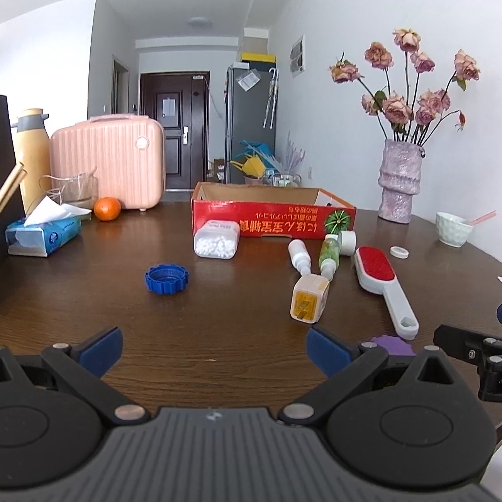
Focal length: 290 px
After swapping the positions of the blue cap at 164,279 and the flower vase in an editor, which side of the flower vase is the blue cap at 164,279 on, left or right?
right
Tap the white bottle at 301,260 on its side nearest the blue cap at 164,279. Does it scoot left or right as the camera sees it?
right
If someone denied that the flower vase is farther from the camera than the white bottle at 301,260, would they be right or wrong?
wrong
If I'm facing the camera, should I look to my left or right of the white bottle at 301,260 to find the flower vase?
left
With only the camera's flash as light, would the flower vase receive less flash light than the white bottle at 301,260?
yes
